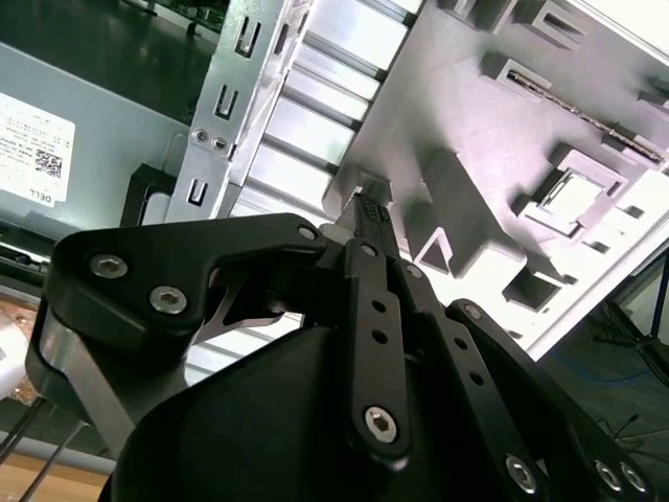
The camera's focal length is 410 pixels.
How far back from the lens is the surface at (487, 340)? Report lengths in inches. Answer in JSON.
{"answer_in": 4.4}

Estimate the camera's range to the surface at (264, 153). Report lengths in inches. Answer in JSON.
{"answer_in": 12.9}

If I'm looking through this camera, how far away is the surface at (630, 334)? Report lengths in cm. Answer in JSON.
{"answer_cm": 113.5}

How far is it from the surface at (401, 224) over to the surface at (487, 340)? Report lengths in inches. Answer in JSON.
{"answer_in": 9.9}

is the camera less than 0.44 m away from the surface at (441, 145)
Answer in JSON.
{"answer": true}

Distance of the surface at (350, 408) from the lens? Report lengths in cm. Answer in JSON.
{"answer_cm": 6.5}

